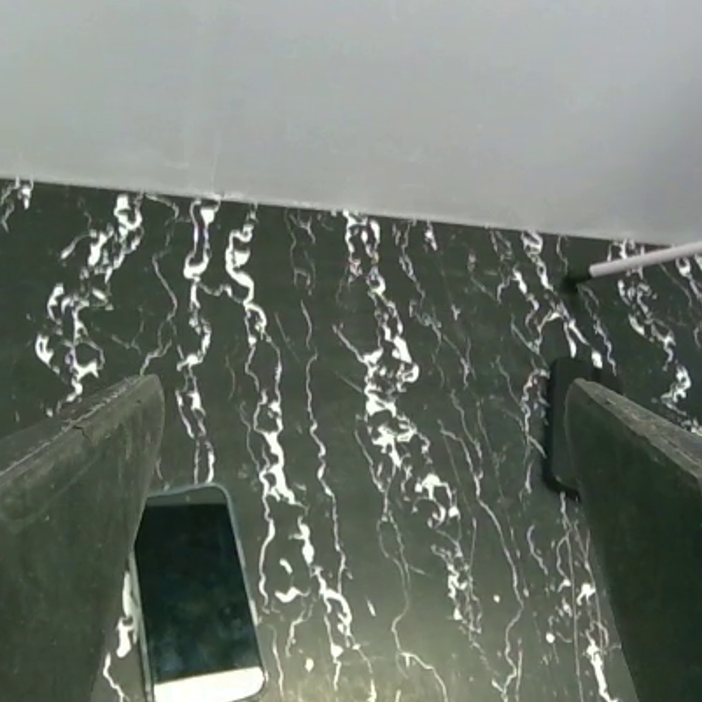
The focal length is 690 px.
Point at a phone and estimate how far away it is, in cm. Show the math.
Position in the image: (200, 652)
Opposite edges: (141, 613), (248, 594)
Size in the image = √((248 − 141)² + (613 − 594)²) = 109 px
Actual size ≈ 7.0 cm
Distance from the camera = focal length × actual size / size in the image = 690 × 7.0 / 109 = 44.3 cm
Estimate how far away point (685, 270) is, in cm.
86.4
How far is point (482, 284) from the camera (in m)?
0.74
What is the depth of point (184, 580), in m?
0.46
